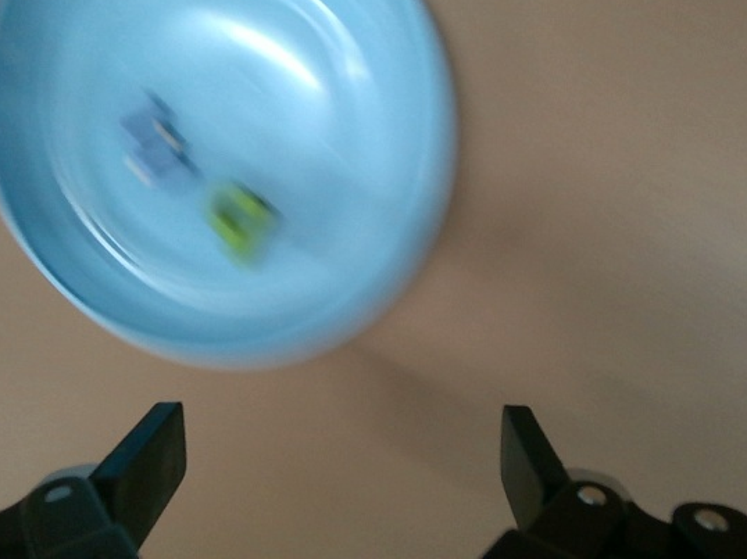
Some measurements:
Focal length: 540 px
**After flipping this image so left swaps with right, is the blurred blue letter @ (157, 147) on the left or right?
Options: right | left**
right

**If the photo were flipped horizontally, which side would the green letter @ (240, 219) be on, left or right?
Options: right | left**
right

